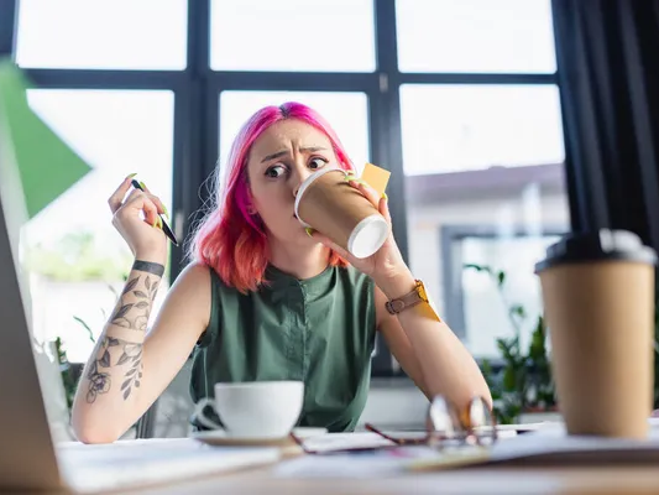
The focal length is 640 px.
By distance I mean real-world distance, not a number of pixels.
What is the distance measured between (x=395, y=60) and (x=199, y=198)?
1138mm

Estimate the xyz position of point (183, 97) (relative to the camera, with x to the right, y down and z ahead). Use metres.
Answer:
(-0.66, -0.68, 2.88)

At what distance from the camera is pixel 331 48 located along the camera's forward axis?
120 inches

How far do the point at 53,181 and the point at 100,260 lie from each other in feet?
7.92

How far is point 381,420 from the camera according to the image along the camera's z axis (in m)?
2.60

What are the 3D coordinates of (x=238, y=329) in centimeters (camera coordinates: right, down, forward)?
(-19, 17, 132)

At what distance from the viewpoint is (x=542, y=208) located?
3.02m

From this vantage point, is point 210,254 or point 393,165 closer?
point 210,254

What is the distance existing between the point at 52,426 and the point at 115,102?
2.80 metres

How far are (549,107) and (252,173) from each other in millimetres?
2232

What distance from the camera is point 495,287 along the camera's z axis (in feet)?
9.52

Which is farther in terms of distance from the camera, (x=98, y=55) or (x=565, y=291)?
(x=98, y=55)

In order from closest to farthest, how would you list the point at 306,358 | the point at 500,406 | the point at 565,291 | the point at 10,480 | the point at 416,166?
the point at 10,480, the point at 565,291, the point at 306,358, the point at 500,406, the point at 416,166

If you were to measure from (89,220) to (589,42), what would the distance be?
2.35 metres

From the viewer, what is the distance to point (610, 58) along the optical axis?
9.42 feet

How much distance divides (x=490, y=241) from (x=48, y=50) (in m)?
2.22

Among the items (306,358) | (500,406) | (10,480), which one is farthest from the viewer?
(500,406)

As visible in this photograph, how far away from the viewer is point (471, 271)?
114 inches

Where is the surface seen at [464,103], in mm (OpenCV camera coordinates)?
(656, -701, 3109)

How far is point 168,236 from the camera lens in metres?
1.12

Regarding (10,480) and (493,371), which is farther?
(493,371)

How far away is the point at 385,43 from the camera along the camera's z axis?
3.04 m

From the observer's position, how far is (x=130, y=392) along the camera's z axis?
987mm
